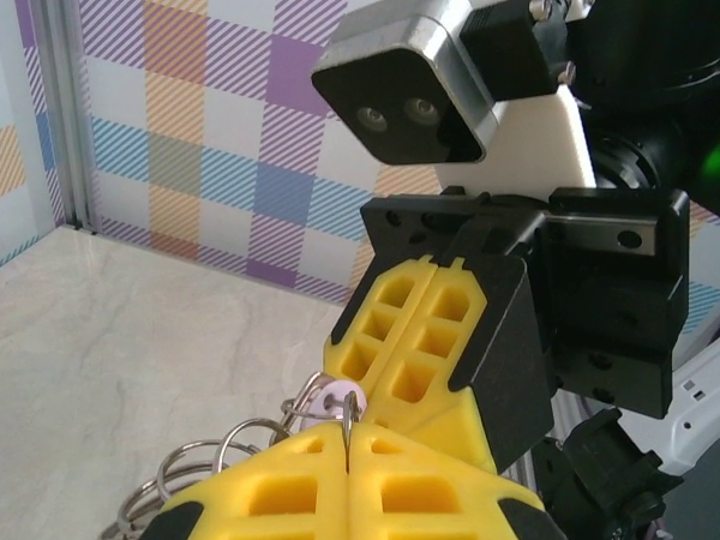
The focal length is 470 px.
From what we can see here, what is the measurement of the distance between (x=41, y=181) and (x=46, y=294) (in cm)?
19.7

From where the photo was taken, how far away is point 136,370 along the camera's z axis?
0.539 m

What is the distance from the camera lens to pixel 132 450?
0.462 meters

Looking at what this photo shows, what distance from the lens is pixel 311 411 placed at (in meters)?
0.108

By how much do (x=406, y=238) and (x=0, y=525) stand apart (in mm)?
445

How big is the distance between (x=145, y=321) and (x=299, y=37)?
0.414 meters

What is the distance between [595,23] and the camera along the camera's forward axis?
161 millimetres

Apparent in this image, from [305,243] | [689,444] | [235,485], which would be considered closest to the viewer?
[235,485]

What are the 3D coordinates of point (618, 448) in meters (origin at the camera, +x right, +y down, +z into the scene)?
(0.230, 0.158, 0.422)

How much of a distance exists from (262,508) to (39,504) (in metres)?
0.459

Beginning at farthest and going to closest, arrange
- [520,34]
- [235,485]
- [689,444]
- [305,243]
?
1. [305,243]
2. [689,444]
3. [520,34]
4. [235,485]

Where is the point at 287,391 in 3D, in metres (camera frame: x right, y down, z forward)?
(-0.088, 0.147, 0.565)

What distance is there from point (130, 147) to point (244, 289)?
0.936ft

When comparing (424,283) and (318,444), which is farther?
(424,283)

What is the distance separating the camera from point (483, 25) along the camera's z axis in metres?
0.106

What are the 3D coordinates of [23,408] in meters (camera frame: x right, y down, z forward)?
(-0.347, 0.143, 0.469)

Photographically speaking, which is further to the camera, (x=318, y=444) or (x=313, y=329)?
(x=313, y=329)

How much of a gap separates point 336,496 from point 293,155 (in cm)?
65.2

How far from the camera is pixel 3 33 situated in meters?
0.559

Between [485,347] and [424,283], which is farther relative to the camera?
[424,283]

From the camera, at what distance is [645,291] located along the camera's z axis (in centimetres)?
13.0

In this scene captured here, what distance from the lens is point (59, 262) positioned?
25.77 inches

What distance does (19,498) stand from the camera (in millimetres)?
403
